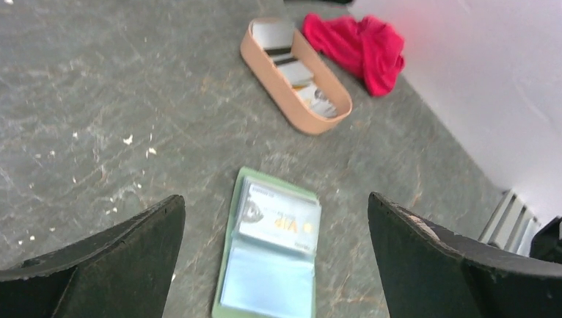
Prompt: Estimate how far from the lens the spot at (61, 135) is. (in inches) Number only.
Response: 11.5

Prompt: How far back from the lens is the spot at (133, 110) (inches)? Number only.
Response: 13.4

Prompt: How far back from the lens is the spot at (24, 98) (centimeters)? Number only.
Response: 29.2

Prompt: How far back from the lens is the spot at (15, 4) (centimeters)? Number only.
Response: 33.8

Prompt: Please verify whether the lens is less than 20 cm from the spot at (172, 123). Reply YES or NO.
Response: NO.

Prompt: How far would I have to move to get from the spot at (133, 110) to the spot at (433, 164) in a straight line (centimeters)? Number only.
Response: 49.9

